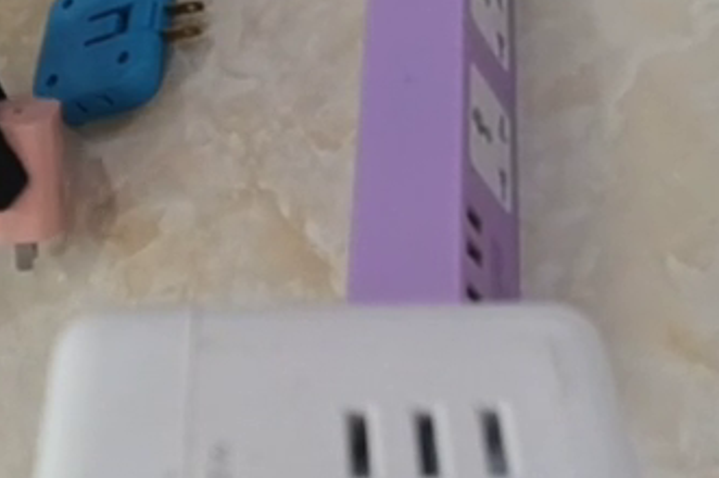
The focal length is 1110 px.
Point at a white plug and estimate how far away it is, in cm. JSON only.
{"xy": [376, 450], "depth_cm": 9.8}
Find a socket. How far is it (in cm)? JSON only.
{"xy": [435, 220], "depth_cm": 27.7}
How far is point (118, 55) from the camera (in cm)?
42.8
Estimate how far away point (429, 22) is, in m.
0.31
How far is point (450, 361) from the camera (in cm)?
10.8
